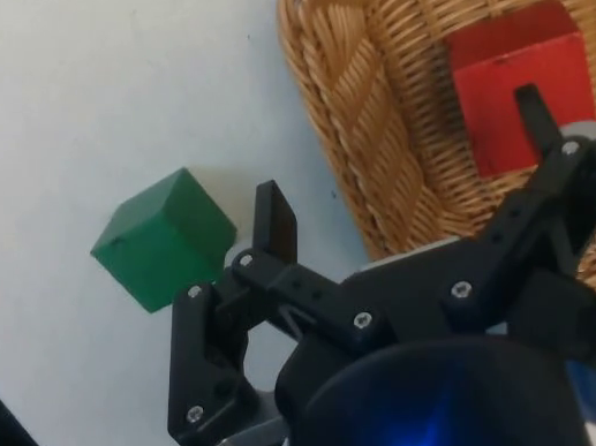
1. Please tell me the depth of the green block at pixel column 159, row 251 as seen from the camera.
14.1 inches
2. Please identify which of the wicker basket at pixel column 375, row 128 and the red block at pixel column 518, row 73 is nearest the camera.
the red block
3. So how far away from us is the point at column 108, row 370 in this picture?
18.8 inches
